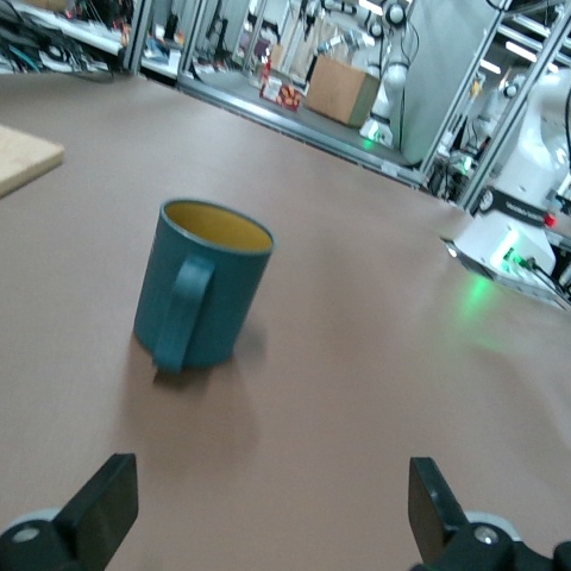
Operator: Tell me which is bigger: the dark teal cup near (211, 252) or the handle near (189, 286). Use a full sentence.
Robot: Looking at the dark teal cup near (211, 252) and the handle near (189, 286), the one that is larger in reality is the dark teal cup.
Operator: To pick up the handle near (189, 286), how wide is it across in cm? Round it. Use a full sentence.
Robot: Side to side, the width of the handle near (189, 286) is about 2 cm.
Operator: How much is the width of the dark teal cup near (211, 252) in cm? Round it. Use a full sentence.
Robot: Edge to edge, the dark teal cup near (211, 252) spans 7 cm.
